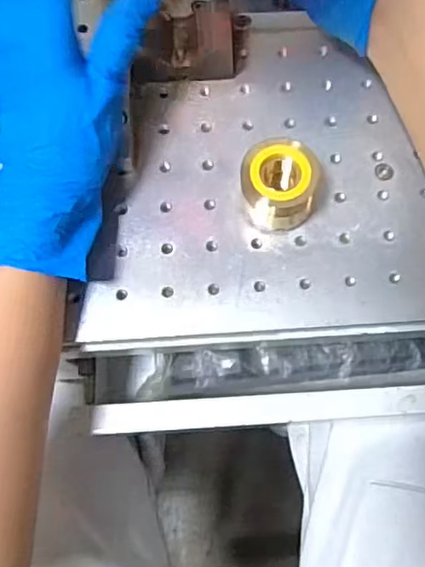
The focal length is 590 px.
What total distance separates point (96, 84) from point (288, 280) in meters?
0.141

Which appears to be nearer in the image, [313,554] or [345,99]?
[345,99]

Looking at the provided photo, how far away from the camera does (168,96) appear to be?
0.356m

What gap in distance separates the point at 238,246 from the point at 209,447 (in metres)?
0.726

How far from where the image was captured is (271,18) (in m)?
0.360

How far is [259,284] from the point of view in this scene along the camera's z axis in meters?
0.323

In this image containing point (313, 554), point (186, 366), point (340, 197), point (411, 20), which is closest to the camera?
point (411, 20)

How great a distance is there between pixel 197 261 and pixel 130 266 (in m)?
0.037

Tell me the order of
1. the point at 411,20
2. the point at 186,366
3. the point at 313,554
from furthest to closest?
the point at 313,554, the point at 186,366, the point at 411,20

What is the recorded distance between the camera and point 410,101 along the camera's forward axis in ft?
0.979

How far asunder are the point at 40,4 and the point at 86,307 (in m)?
0.152

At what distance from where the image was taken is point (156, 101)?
14.01 inches

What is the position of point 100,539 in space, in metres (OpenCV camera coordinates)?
(-0.070, 0.161, 0.384)

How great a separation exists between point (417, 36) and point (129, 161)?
170 mm

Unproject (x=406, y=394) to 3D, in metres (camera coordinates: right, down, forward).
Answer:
(0.115, 0.065, 0.343)

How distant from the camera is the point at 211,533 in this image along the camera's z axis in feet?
3.195

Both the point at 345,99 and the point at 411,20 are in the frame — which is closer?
the point at 411,20

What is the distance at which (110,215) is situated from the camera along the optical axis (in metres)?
0.337

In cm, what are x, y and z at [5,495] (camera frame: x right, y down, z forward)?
(-9.3, 9.5, 27.7)

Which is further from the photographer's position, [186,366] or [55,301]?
[186,366]

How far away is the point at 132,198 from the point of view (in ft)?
1.118

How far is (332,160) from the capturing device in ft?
1.118

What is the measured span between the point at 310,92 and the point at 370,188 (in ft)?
0.242
